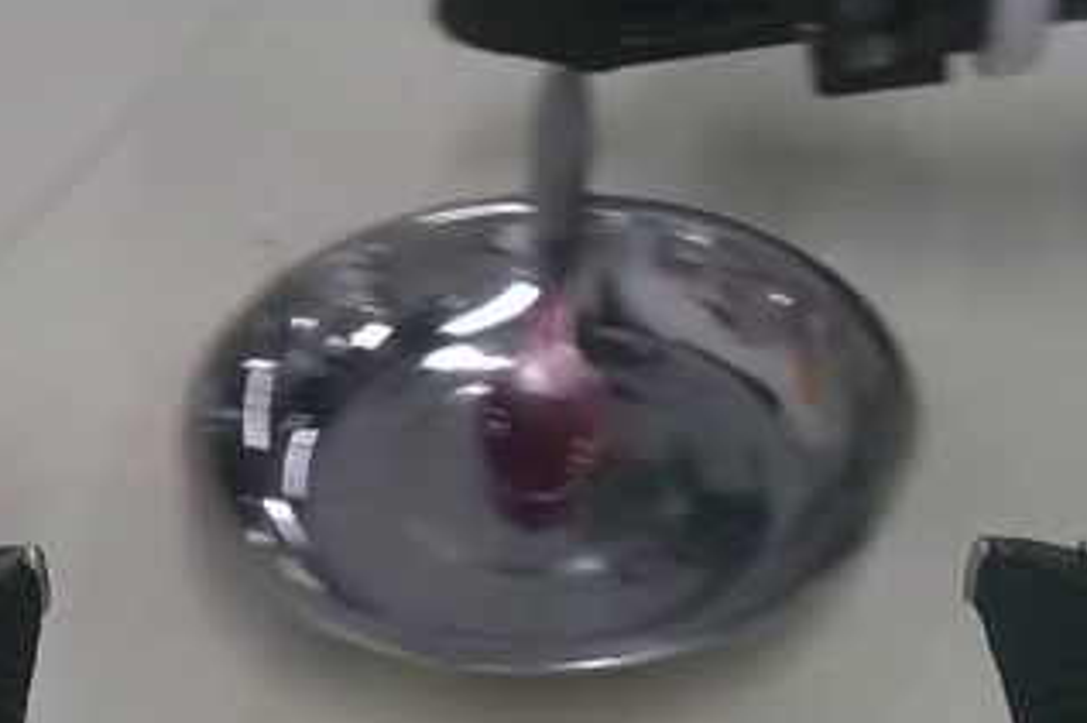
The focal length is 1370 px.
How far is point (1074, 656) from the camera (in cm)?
8.5
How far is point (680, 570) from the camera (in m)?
0.254
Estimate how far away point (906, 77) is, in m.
0.276
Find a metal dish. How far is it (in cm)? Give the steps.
Location: (756, 433)
Endpoints: (193, 461), (914, 409)
Size in pixels = √((914 - 193)² + (461 - 409)²) = 723 px
Real size ≈ 13.7 cm
Depth = focal length × real size / size in pixels = 1370 × 13.7 / 723 = 26.0 cm
